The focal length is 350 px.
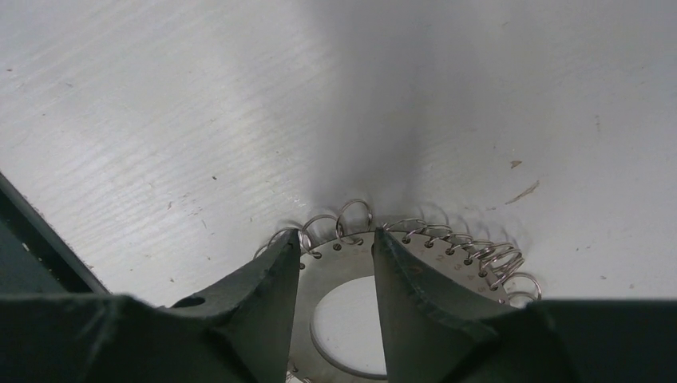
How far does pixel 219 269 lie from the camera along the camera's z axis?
190mm

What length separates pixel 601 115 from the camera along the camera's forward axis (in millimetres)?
145

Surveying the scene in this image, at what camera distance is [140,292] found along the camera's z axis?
0.659 feet

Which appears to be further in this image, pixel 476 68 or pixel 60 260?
pixel 60 260

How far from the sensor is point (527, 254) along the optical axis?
0.175 meters

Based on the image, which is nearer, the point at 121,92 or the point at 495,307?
the point at 495,307

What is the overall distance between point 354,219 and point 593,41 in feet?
0.405

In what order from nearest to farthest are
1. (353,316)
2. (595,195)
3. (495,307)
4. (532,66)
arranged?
(495,307) → (532,66) → (595,195) → (353,316)

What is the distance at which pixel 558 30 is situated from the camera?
0.436 feet

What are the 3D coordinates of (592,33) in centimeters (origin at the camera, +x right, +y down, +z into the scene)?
(9.9, -6.3, 13.3)

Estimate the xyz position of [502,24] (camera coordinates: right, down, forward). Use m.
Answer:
(0.064, -0.066, 0.133)

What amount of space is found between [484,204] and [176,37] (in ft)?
0.513

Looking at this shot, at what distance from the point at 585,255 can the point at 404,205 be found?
0.097 m

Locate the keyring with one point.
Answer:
[435,243]

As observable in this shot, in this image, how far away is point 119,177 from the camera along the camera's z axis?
0.558 feet

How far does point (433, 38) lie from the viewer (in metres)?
0.137

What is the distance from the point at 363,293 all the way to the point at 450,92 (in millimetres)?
113

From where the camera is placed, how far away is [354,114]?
15.1cm
